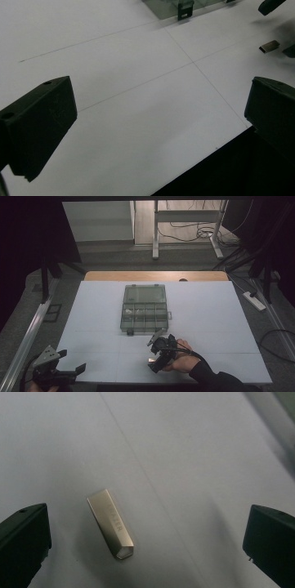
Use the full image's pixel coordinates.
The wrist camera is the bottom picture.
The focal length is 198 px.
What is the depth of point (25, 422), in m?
0.12
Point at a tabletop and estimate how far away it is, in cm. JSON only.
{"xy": [190, 447], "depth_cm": 11.6}
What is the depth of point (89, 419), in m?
0.12
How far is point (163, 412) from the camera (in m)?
0.12
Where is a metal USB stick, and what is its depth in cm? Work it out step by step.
Location: (111, 525)
Opposite edges: (96, 494), (127, 557)
Apparent size = √((127 − 96)² + (557 − 494)²) = 70 px
Real size ≈ 3.9 cm
Distance = focal length × real size / apparent size = 198 × 3.9 / 70 = 11.0 cm
